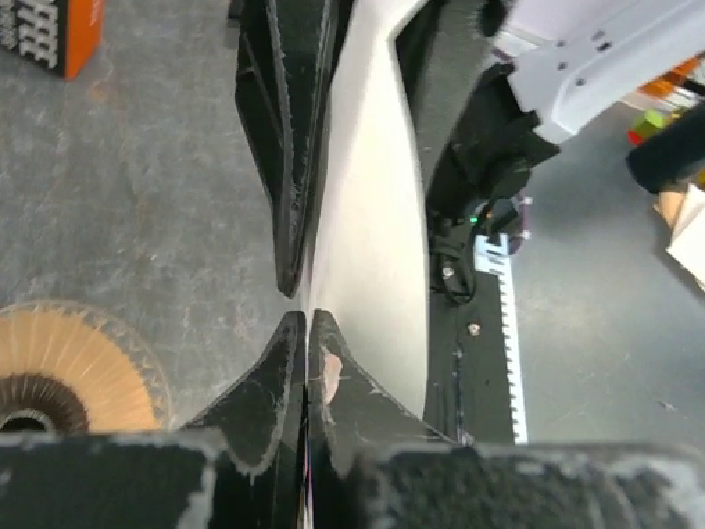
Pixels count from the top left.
**Question:** depth from camera for the surface at 528,392
Reply in plain English.
**Answer:** Estimated at 0.540 m.

**Question:** Compute the depth of the surface at 537,272 in camera coordinates. Reply in plain English.
**Answer:** About 0.607 m.

**Question:** Estimate the true distance between the surface at 140,210 and the surface at 537,272. Reply in plain English.
**Answer:** The distance is about 0.382 m.

**Question:** I need to know which of the surface at 625,224 and the surface at 480,84 is farther from the camera. Reply in plain English.
**Answer:** The more distant is the surface at 625,224.

**Question:** Tell me the distance from the camera to the surface at 140,210. Reply in plain English.
**Answer:** Its depth is about 0.447 m.

**Question:** What's the distance to the surface at 64,45 from the camera position? Reply in plain English.
**Answer:** I'd say 0.428 m.

